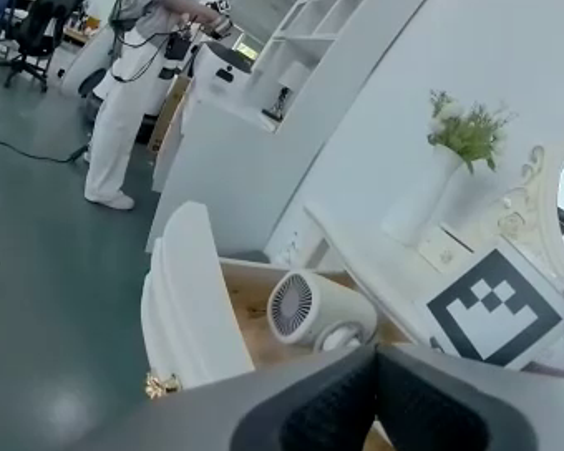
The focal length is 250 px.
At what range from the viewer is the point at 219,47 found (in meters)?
2.10

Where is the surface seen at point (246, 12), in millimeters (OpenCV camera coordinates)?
(-808, -3265, 3355)

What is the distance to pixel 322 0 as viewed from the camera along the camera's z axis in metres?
1.21

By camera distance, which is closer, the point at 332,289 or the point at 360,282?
the point at 332,289

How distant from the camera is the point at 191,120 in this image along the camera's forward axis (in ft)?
3.21

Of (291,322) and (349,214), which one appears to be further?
(349,214)

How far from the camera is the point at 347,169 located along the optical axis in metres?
1.04

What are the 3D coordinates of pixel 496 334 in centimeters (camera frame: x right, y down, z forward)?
(9.5, 5.5, 8.2)

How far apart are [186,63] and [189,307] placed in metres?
2.77

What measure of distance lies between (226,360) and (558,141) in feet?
2.58

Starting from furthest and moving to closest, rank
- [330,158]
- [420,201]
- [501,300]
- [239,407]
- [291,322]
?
[330,158]
[420,201]
[291,322]
[501,300]
[239,407]

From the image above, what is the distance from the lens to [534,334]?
68 millimetres

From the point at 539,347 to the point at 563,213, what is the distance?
60.7 cm

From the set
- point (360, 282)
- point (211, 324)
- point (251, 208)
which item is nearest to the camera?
point (211, 324)

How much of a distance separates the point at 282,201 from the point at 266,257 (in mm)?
329

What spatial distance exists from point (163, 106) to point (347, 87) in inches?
68.09

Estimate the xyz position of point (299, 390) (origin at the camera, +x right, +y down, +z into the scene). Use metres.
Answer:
(0.002, 0.052, 0.073)

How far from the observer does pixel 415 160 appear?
0.75 metres

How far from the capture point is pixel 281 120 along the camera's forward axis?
57.13 inches

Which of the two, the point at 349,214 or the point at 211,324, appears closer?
the point at 211,324

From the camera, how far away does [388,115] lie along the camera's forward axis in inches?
35.21

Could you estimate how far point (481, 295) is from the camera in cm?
9.5

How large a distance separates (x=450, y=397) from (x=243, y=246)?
1368 mm
